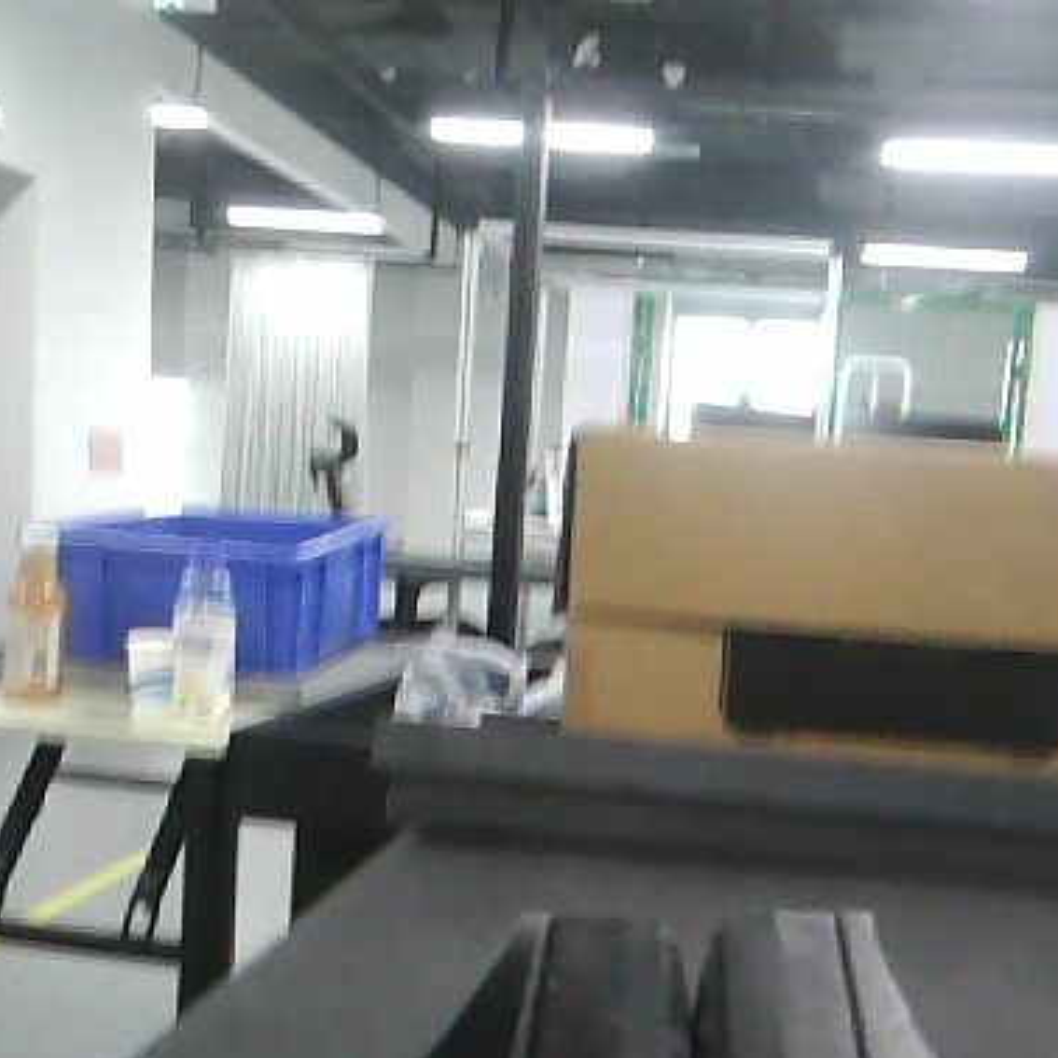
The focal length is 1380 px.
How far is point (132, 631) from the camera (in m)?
1.473
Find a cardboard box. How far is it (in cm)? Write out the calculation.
Pixel: (964, 608)
Edges: (892, 755), (917, 446)
Apparent size = √((917 − 892)² + (755 − 446)²) = 310 px
Actual size ≈ 21.5 cm
Depth = focal length × actual size ÷ apparent size = 1380 × 21.5 ÷ 310 = 95.7 cm
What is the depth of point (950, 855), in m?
0.934
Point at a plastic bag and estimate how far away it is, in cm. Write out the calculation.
Pixel: (460, 678)
Edges: (404, 675), (524, 687)
Apparent size = √((524 − 404)² + (687 − 675)²) = 121 px
Actual size ≈ 13.6 cm
Depth = focal length × actual size ÷ apparent size = 1380 × 13.6 ÷ 121 = 155.1 cm
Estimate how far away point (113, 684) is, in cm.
156.1
